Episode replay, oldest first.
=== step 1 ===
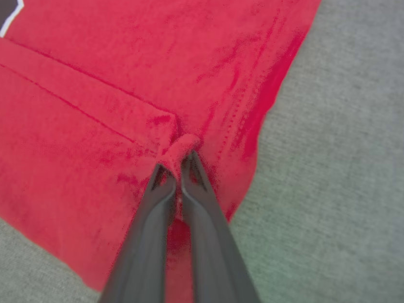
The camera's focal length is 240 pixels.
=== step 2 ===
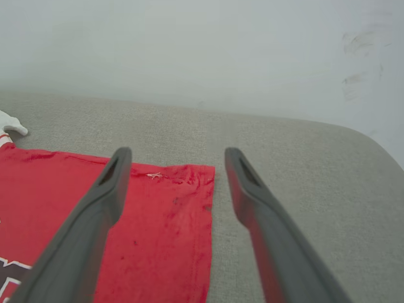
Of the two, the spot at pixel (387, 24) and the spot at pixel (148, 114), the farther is the spot at pixel (387, 24).
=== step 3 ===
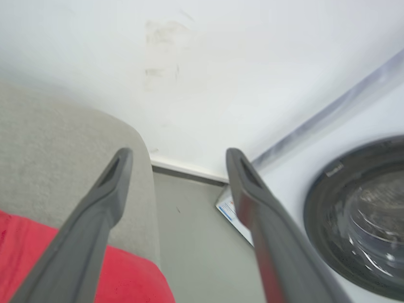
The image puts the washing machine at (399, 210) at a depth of 72.4 cm.
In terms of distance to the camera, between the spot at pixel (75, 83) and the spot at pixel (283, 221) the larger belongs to the spot at pixel (75, 83).
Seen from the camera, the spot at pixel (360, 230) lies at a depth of 81.4 cm.
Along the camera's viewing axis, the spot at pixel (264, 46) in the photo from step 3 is 54.6 cm out.
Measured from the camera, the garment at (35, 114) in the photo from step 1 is 10.8 cm away.
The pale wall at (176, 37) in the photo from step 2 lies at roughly 54.7 cm from the camera.
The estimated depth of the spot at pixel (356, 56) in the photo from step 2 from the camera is 55.3 cm.
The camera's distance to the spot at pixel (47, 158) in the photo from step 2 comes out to 30.1 cm.
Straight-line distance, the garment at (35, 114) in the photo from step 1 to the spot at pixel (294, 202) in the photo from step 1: 12.9 cm.
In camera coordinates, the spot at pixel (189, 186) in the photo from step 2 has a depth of 28.7 cm.
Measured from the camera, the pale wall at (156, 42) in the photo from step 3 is 48.1 cm away.
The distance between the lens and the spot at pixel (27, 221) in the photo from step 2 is 23.2 cm.
